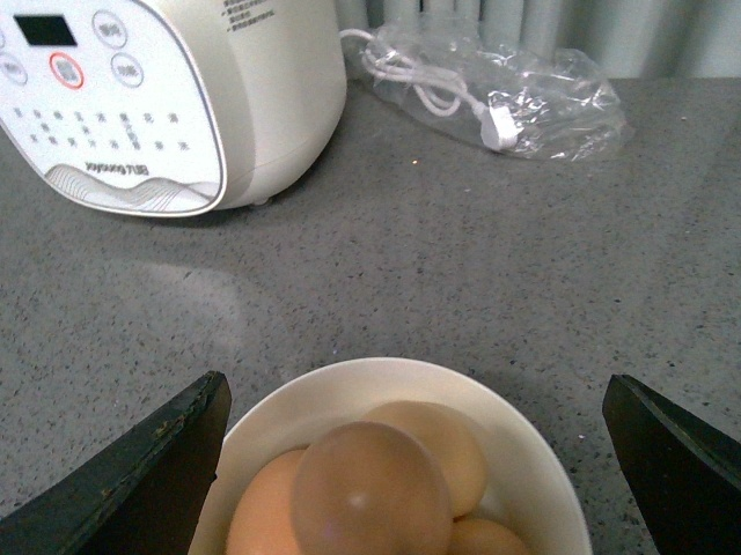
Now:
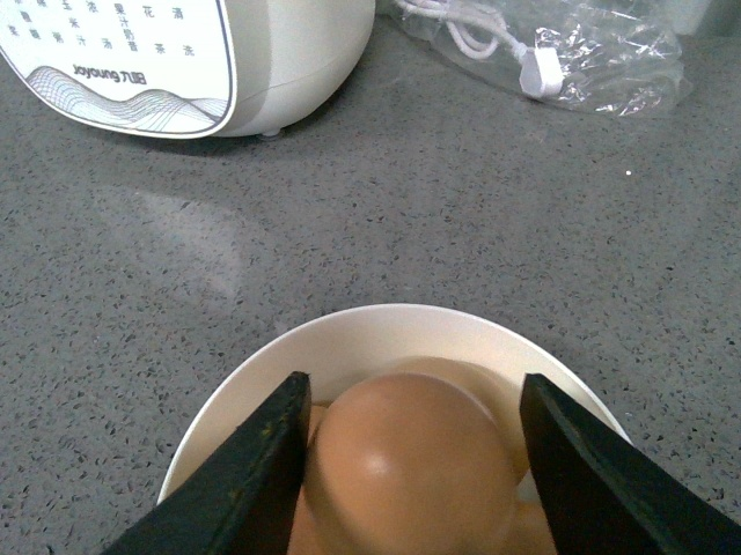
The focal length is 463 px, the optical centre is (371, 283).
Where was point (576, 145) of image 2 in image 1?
[533, 191]
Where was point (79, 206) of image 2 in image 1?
[94, 282]
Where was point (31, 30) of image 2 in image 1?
[50, 137]
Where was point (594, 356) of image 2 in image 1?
[551, 386]
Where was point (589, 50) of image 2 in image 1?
[537, 108]
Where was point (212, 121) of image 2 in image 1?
[207, 201]
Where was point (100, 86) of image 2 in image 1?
[108, 178]
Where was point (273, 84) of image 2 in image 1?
[259, 165]
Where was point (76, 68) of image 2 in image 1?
[88, 165]
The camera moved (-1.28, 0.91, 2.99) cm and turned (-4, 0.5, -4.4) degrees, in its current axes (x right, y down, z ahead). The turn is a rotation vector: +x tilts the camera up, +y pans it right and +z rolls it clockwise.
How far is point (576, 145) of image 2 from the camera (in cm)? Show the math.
Match in image 1: (533, 191)
Lens distortion: small
With the camera's turn undone = (533, 191) rotated by (4, -0.5, 4.4) degrees = (539, 170)
Parallax in x = 539 - 576 = -37 px
Pixels from centre = 539 - 371 = 168 px
Depth = (focal length * move right - pixels from centre * move ahead) / parallax = (463 * (-1.28) - 168 * 2.99) / (-37) = (-592.64 - 502.32) / (-37) = -1094.96 / (-37) = 29.6 cm
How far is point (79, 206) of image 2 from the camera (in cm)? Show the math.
Match in image 1: (94, 282)
Lens distortion: small
With the camera's turn undone = (94, 282) rotated by (4, -0.5, 4.4) degrees = (89, 228)
Parallax in y = 228 - 206 = 22 px
Pixels from centre = 228 - 283 = -55 px
Depth = (focal length * move down - pixels from centre * move ahead) / parallax = (463 * 0.91 - (-55) * 2.99) / 22 = (421.33 - (-164.45)) / 22 = 585.78 / 22 = 26.6 cm
